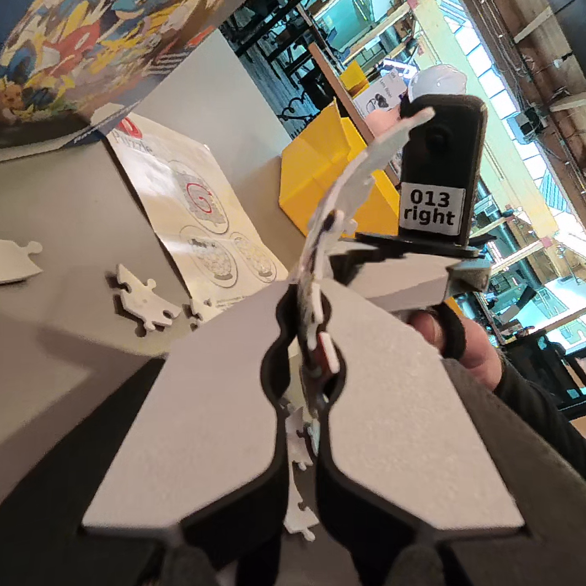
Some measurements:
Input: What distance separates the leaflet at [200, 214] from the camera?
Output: About 335 millimeters.
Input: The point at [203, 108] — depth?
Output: About 471 millimeters.
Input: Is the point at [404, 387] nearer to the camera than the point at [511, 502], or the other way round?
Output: The point at [511, 502].
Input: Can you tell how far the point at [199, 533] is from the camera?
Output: About 62 millimeters.
